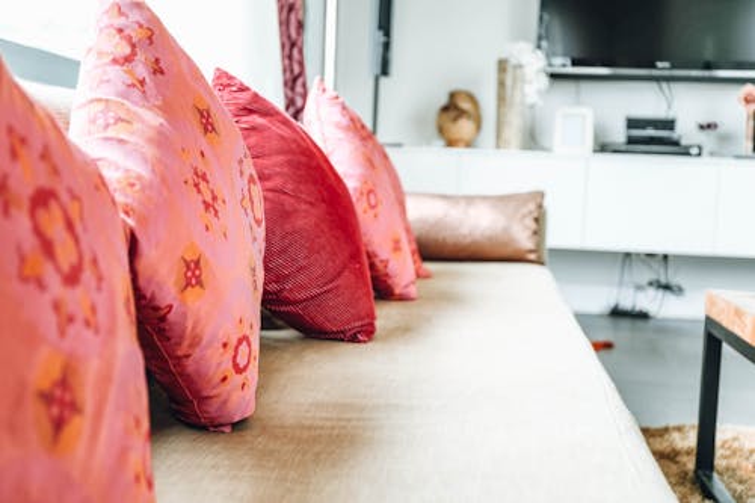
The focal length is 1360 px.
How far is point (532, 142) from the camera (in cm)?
490.2
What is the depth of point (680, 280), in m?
4.806
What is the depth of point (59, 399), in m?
1.593
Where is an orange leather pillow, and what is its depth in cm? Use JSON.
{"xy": [477, 227], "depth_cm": 360.3}
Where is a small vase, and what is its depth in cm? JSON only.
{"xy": [511, 106], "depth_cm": 464.2}
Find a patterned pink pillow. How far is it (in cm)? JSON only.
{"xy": [366, 191], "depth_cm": 288.8}
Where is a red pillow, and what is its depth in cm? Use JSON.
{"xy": [304, 224], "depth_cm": 244.0}
